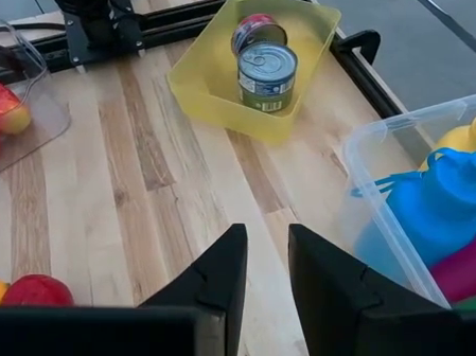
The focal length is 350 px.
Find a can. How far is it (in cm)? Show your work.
Position in the image: (259, 29)
Edges: (231, 38), (280, 26)
Size in the image = sqrt((280 - 231)^2 + (38 - 26)^2) = 50 px
True size: about 7.6 cm
Depth = focal length * true size / size in the image = 350 * 7.6 / 50 = 53.2 cm
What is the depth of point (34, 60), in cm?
54.5
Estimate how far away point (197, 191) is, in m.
0.462
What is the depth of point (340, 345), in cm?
6.6
